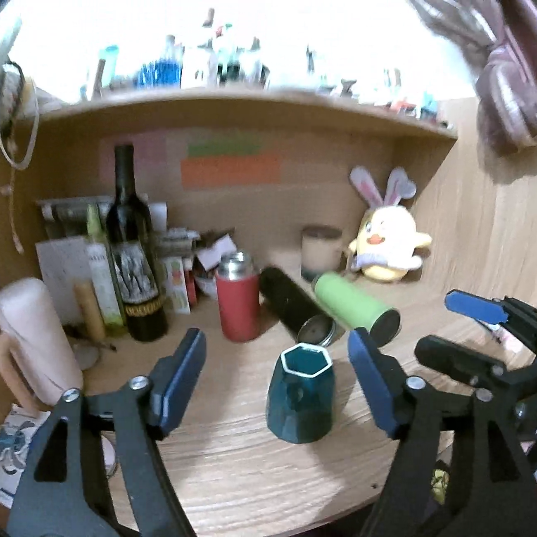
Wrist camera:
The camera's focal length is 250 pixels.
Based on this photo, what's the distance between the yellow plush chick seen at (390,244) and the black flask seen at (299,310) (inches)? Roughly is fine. 11
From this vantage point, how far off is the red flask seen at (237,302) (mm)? 342
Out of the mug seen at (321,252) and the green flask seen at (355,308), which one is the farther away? mug
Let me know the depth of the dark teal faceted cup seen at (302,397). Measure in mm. 194
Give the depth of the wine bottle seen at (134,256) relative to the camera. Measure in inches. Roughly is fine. 12
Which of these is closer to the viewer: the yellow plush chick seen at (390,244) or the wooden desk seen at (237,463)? wooden desk
